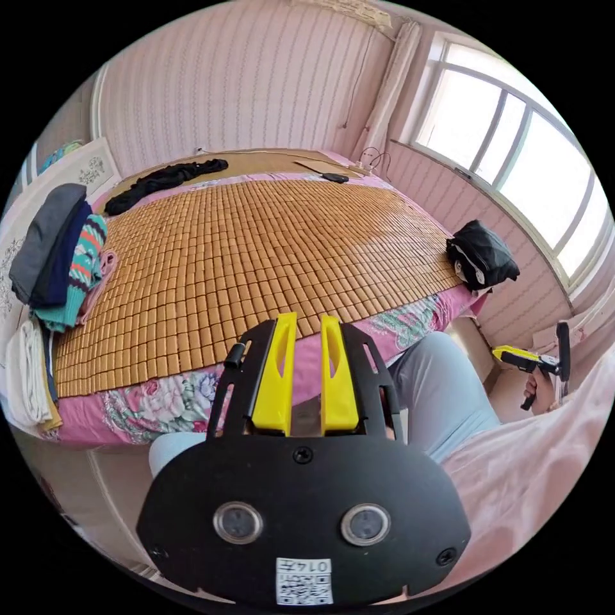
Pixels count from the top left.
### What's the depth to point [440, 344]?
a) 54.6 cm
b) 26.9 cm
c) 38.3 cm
c

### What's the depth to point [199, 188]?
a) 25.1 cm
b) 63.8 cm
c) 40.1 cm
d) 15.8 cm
b

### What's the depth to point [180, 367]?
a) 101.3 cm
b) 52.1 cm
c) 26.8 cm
c

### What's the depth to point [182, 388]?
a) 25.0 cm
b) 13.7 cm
a

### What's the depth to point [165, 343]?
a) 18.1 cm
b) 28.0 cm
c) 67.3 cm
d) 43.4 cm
b

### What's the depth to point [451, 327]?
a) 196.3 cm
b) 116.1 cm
b

